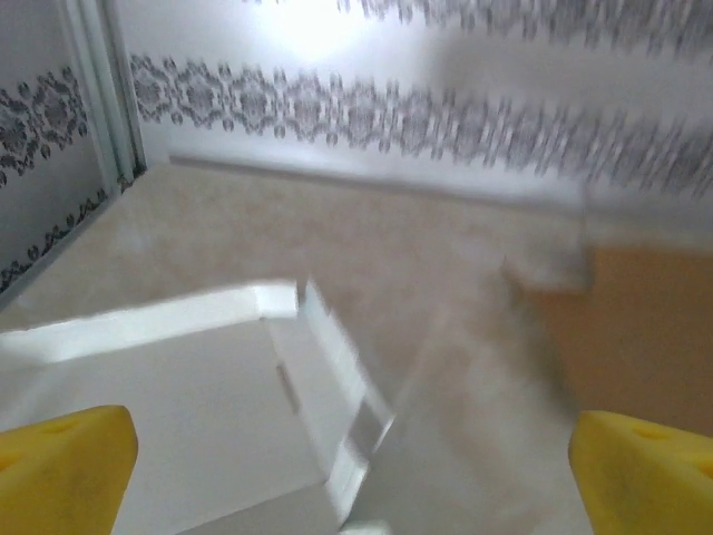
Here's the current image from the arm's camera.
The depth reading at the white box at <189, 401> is twenty-seven centimetres.
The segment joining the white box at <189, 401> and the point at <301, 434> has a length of seven centimetres.
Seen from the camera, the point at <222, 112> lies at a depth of forty-nine centimetres.
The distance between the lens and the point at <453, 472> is twenty-five centimetres.
